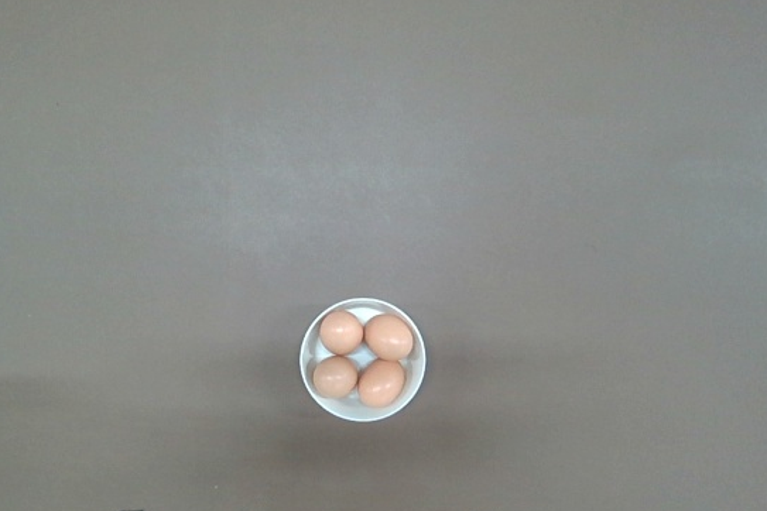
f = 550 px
[request] Between the brown egg @ (380, 386) and the bowl @ (365, 308), which one has the shorter length in reality?
[reply] brown egg
[request] How do I get the bowl @ (365, 308) to the location of the brown egg @ (380, 386)? Answer in camera directions: left/right, up/down, forward/back. (in centimetres)
[reply] right by 1.4, down by 7.5, back by 2.6
